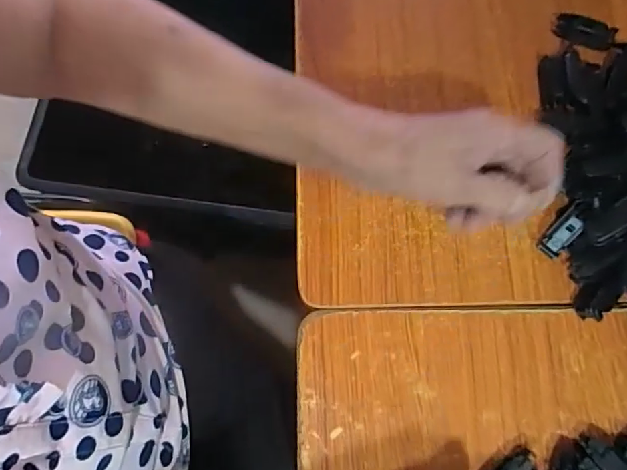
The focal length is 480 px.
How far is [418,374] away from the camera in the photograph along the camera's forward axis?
344 mm

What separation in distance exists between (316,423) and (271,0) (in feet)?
2.15

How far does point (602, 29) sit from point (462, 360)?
0.30 meters

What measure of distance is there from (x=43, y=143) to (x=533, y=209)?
960mm

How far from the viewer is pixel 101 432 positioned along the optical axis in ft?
1.01

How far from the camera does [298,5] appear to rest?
1.387ft

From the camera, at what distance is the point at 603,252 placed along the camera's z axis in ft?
1.14

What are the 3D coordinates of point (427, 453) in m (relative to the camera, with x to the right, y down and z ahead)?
(0.078, 0.149, 0.334)

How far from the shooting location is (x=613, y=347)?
34.5 cm

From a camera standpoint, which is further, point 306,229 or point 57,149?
point 57,149

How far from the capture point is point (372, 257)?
0.37 m

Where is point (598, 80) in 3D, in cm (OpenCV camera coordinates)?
(23.4, -12.7, 38.8)

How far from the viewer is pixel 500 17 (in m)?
0.41

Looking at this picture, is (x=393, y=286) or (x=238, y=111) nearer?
(x=238, y=111)

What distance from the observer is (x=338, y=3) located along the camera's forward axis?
0.42m

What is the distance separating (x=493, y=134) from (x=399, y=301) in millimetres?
146

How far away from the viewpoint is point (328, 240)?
36.7 cm

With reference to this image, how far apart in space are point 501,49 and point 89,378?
401 millimetres

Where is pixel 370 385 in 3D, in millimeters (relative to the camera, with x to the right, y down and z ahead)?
(40, 105, 342)

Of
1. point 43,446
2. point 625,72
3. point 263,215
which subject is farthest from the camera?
point 263,215

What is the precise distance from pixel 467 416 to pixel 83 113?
2.978ft

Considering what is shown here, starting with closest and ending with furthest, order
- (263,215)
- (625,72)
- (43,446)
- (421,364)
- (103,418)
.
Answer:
(43,446) → (103,418) → (421,364) → (625,72) → (263,215)

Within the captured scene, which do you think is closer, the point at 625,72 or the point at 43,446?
the point at 43,446
